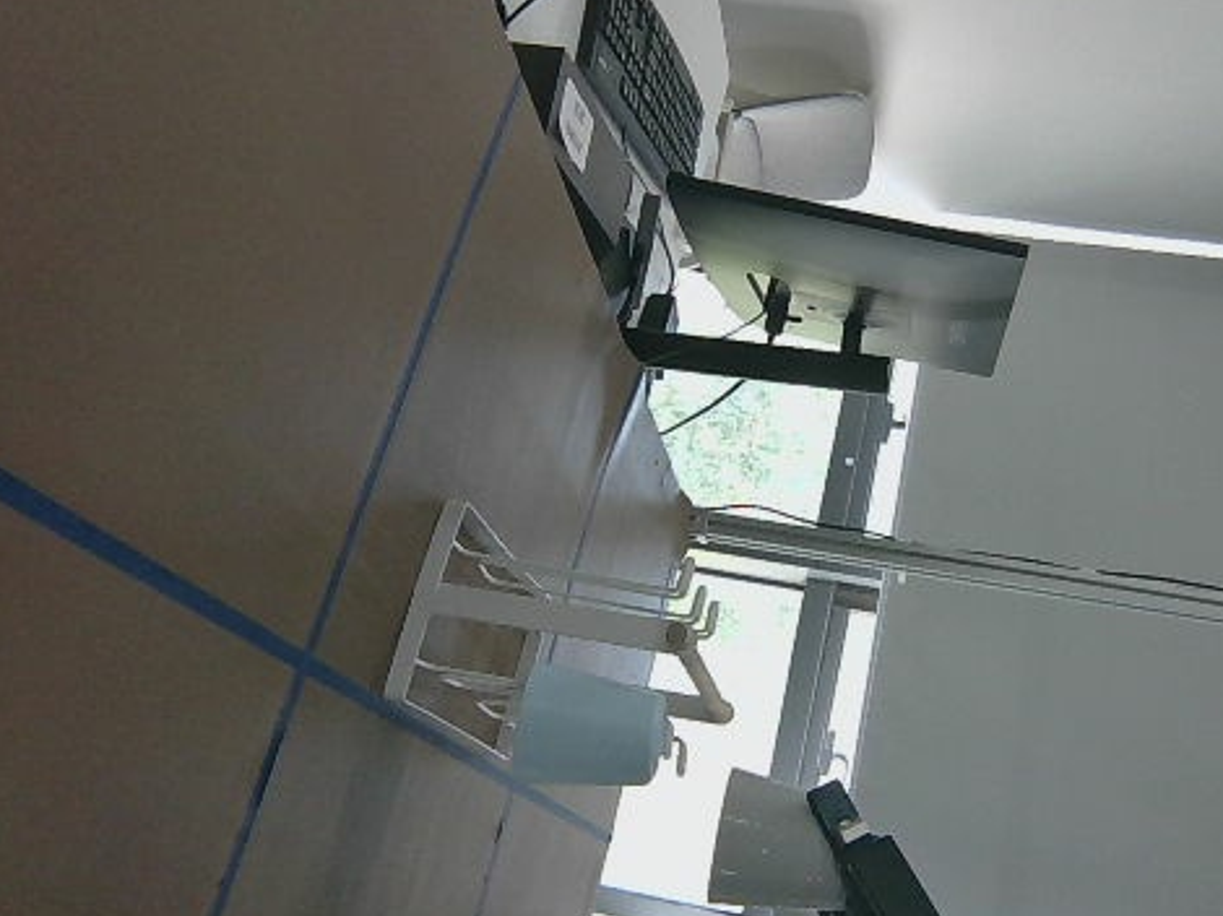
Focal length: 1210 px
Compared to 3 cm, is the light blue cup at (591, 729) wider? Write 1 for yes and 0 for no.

1

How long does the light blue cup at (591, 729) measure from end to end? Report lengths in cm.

Around 9.9 cm long.

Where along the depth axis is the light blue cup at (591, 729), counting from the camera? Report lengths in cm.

The depth is 72.4 cm.

